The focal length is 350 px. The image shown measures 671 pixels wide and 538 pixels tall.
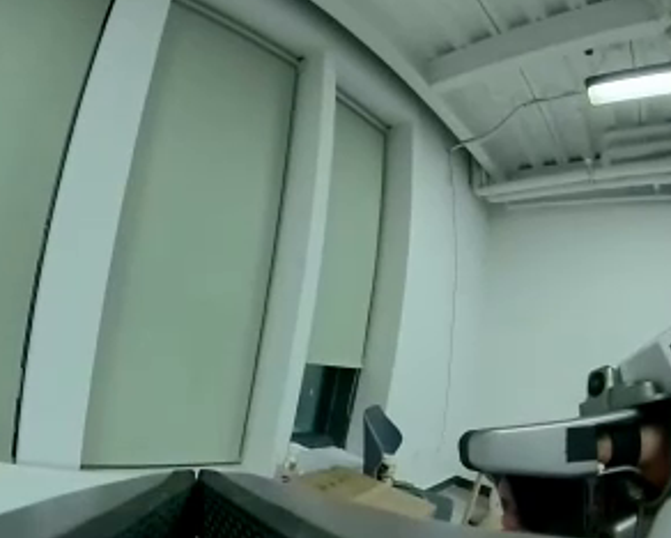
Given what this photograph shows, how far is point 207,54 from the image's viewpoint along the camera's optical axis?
4.694ft

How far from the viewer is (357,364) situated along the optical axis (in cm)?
216.6

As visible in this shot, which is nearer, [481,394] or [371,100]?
[371,100]

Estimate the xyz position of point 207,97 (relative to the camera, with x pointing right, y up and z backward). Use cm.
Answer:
(-52.0, 79.0, -142.2)

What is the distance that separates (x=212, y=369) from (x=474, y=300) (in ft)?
7.788

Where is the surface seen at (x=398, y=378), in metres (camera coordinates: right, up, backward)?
(0.403, -0.648, -2.164)

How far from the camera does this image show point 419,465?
8.113 ft

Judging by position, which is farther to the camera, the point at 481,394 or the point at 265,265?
the point at 481,394

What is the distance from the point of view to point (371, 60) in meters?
2.064

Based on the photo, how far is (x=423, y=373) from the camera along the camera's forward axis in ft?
7.911

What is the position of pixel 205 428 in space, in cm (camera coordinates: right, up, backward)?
(-53.7, -72.4, -138.3)

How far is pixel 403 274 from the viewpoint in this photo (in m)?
2.220

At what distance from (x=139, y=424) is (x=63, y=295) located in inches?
25.75

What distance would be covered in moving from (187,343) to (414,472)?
2.008 m

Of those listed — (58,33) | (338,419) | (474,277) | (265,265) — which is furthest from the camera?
(474,277)

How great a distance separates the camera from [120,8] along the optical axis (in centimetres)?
96.5

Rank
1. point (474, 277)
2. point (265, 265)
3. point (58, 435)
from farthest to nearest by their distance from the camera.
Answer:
point (474, 277) > point (265, 265) > point (58, 435)

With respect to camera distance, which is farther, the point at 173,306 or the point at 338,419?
the point at 338,419

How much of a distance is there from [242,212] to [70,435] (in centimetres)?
116.8

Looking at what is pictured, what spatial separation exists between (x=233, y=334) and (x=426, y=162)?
179.5 centimetres

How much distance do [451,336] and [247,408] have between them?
68.32 inches

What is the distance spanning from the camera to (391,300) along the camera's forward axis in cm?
222.8

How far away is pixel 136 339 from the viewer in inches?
45.30
